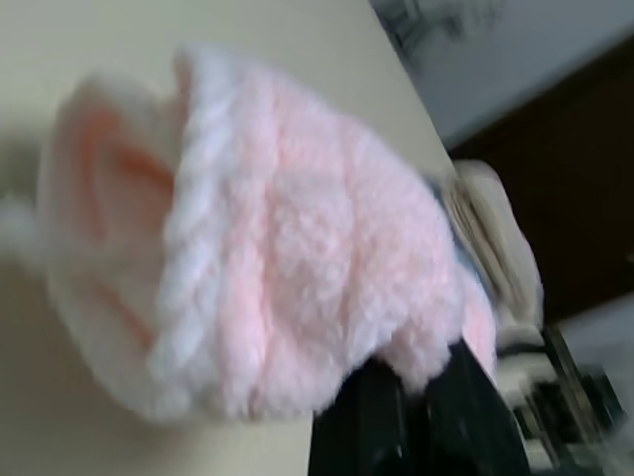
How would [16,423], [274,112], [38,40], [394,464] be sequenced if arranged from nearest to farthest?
[394,464]
[274,112]
[16,423]
[38,40]

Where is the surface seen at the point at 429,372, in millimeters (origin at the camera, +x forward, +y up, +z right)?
(90, -24, 20)

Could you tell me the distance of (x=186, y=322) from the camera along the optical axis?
8.4cm

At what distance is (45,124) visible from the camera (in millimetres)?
239

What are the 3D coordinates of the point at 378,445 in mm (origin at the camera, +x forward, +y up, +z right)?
(76, -31, 9)

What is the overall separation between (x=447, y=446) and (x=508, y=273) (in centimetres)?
47.7

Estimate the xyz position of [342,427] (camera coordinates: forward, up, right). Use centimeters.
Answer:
(8.4, -3.1, 0.4)

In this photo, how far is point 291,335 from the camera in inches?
3.45

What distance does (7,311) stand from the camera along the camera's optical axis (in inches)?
7.30

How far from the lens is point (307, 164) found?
0.100m

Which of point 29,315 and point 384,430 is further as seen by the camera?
point 29,315

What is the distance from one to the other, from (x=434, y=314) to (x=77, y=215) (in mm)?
85

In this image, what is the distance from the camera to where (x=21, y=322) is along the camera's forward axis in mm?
187

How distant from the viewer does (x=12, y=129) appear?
0.225m

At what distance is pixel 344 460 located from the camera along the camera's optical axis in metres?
0.076

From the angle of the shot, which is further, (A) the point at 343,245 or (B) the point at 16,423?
(B) the point at 16,423

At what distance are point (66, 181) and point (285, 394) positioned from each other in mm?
77

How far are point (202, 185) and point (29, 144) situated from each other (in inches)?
6.44

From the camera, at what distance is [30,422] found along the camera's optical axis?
17.3cm

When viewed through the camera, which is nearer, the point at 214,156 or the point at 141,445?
the point at 214,156

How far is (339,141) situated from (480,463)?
6.6 cm

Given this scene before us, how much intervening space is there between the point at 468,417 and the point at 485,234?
1.532 ft

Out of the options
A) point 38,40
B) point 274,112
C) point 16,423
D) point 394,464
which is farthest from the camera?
point 38,40
